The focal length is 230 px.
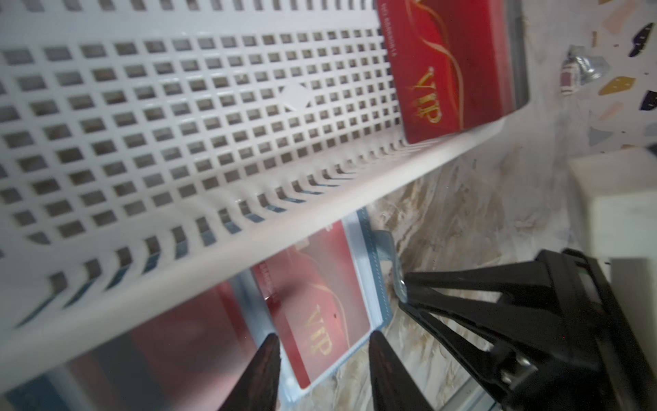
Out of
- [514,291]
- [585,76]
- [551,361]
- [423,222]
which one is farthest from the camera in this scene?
[585,76]

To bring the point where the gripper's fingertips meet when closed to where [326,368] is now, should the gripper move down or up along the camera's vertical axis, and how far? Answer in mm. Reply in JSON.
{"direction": "down", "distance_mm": 31}

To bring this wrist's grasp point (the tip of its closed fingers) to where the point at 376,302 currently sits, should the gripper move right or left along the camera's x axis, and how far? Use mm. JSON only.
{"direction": "right", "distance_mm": 36}

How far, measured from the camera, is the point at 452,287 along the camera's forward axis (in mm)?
153

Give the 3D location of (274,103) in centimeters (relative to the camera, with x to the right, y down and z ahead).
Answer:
(-2.5, -5.2, 11.3)

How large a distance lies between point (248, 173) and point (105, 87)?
0.184ft

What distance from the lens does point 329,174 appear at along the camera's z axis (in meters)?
0.133

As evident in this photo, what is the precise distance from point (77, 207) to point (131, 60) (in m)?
0.054

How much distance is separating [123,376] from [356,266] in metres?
0.113

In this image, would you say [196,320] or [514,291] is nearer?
[196,320]

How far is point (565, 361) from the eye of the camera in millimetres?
102

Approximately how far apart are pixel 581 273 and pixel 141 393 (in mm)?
225

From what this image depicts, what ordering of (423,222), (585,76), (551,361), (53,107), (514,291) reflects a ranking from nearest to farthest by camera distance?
(53,107)
(551,361)
(514,291)
(423,222)
(585,76)

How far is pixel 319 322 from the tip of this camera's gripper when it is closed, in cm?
3.4

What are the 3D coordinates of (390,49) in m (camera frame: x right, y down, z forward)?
(0.042, -0.098, 0.145)

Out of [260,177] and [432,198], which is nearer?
[260,177]

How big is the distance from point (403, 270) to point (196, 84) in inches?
6.51

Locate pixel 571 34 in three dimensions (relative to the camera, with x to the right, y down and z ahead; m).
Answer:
(0.346, -0.238, 0.324)

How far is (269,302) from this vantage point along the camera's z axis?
112 millimetres

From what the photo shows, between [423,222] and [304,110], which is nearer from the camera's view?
[304,110]

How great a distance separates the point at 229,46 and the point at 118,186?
7.1 centimetres

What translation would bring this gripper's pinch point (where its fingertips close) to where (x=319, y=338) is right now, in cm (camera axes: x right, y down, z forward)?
(-0.2, 1.3, 3.5)

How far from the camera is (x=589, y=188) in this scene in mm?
83

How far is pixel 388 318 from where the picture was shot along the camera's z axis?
0.163 m

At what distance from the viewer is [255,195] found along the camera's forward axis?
0.370 feet

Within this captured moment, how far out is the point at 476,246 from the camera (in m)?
0.229

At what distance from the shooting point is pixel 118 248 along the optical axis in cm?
8.9
